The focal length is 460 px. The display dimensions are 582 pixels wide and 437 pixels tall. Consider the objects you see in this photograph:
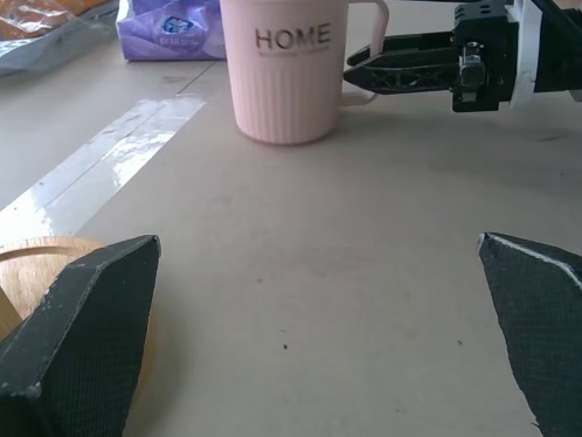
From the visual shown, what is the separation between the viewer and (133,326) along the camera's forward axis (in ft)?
0.27

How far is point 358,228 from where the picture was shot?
0.839ft

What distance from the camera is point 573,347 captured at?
0.236ft

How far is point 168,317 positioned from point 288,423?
0.247ft

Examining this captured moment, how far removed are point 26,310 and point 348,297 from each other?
0.486 ft

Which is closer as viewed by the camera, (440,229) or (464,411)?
(464,411)

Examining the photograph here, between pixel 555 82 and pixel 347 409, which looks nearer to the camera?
pixel 347 409

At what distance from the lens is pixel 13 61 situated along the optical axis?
1.321 feet

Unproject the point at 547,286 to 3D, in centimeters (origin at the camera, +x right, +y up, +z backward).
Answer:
(4.3, -1.1, -7.7)

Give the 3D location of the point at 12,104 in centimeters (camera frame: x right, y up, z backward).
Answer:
(-24.6, 10.1, -39.7)

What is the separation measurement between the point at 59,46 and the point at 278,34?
297mm

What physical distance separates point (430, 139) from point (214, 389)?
0.22 metres

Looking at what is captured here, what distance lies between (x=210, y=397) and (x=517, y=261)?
13.6 cm

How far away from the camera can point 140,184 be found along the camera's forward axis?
297 millimetres

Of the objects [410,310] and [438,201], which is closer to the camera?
[410,310]

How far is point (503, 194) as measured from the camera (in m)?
0.27

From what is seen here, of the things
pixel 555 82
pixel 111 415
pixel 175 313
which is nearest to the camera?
pixel 111 415

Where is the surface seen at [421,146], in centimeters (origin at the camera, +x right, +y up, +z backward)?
(8.7, 4.8, -31.2)

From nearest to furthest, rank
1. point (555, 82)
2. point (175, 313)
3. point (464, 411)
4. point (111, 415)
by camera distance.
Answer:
point (111, 415)
point (464, 411)
point (175, 313)
point (555, 82)

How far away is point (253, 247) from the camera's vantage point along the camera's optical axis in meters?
0.25

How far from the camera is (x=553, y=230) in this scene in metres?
0.25

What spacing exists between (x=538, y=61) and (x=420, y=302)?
0.15 meters

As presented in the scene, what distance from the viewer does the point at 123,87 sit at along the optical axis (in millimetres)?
414
